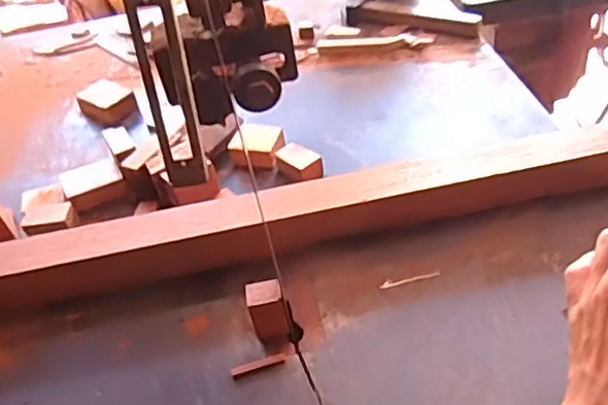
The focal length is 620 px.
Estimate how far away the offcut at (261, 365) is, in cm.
61.4
